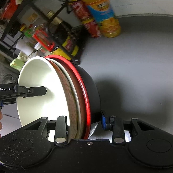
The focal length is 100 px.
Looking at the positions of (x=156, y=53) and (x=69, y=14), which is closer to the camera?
(x=156, y=53)

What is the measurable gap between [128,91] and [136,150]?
0.221 metres

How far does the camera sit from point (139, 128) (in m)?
0.066

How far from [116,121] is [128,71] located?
21.8 centimetres

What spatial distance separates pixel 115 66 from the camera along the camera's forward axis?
0.293m

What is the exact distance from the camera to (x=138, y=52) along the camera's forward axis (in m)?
0.270

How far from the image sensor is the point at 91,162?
1.52 inches

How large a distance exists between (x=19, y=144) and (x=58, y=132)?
31 millimetres

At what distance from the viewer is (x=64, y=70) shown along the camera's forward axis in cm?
11.2

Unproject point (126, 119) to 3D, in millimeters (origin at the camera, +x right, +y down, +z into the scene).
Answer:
(97, 82, 221)

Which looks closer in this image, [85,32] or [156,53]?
[156,53]

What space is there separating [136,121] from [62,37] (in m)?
0.337

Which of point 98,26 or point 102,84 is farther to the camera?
point 98,26

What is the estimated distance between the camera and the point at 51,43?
318 millimetres

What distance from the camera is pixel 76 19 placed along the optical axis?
380 mm

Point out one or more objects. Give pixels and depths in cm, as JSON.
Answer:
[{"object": "white bowl", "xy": [45, 106], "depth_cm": 19.3}]

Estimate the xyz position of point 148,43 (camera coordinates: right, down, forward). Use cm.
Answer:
(20.4, -14.4, 26.1)

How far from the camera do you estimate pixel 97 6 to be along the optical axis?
23.1 centimetres
